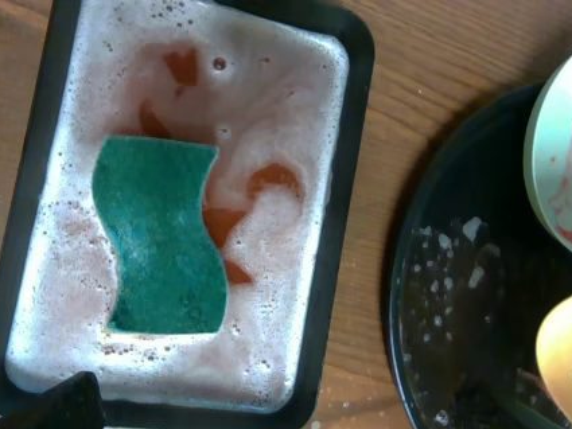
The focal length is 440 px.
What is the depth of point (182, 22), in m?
0.277
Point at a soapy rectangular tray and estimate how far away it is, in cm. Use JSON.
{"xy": [237, 422], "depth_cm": 28.1}
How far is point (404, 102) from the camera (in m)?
0.328
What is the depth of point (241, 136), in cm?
28.7
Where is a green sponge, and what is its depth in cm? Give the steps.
Location: (150, 175)
Edges: (152, 139), (166, 333)
Apparent size = √((166 - 152)² + (333 - 139)²) = 195 px
Physical size ≈ 11.5 cm
Distance from the camera = focal length × physical size / apparent size = 440 × 11.5 / 195 = 25.9 cm
